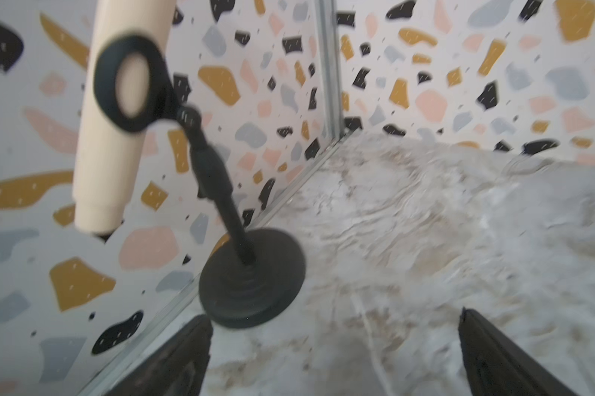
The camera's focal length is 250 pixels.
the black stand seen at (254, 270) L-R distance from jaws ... Left: 8.4 cm
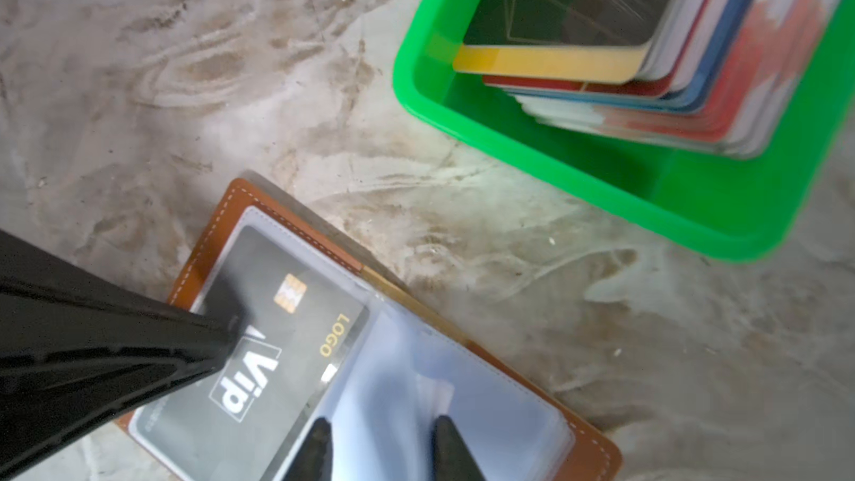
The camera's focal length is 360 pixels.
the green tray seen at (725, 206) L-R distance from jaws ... Right: 8.4 cm
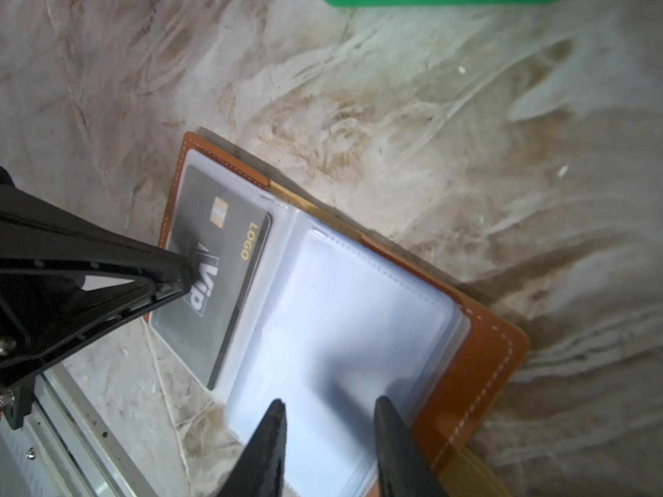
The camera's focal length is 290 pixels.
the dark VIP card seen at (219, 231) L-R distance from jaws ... Left: 5.0 cm
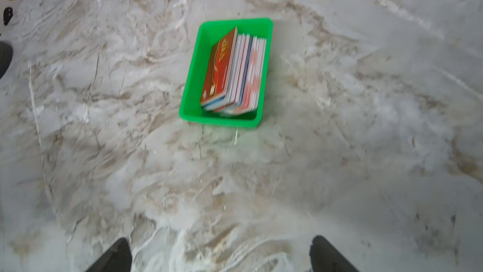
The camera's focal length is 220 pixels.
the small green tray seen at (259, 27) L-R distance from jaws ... Right: 4.4 cm
